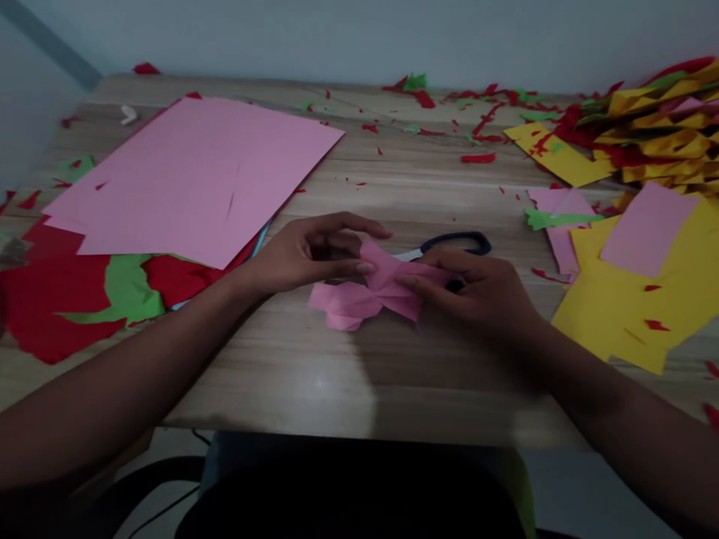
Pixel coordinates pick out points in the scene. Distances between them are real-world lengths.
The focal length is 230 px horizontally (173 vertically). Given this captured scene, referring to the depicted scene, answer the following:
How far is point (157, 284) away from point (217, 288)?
10.4 centimetres

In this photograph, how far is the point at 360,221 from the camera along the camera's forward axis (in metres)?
0.179

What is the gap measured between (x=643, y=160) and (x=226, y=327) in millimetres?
539

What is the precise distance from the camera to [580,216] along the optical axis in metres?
0.274

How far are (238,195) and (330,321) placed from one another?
0.731 ft

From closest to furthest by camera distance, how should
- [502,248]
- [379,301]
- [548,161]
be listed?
1. [379,301]
2. [502,248]
3. [548,161]

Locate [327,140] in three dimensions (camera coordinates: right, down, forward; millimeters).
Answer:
(-43, -231, 310)

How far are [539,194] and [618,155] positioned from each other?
135 millimetres

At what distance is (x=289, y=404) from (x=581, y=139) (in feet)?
1.823

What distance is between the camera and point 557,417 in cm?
20.8

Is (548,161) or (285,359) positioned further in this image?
(548,161)

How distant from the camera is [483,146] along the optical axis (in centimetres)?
31.8

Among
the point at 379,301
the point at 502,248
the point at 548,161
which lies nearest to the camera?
the point at 379,301

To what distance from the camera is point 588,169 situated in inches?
11.99

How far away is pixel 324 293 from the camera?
8.52 inches

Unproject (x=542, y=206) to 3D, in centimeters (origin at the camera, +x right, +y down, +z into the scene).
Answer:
(22.3, -10.3, 28.4)

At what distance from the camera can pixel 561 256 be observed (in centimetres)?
26.4

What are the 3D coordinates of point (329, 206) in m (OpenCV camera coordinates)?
(-0.037, -0.102, 0.285)

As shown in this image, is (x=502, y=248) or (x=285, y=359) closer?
(x=285, y=359)

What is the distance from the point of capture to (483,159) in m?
0.310

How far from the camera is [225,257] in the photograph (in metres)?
0.246

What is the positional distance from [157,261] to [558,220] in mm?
450

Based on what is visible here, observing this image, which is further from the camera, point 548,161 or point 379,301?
point 548,161
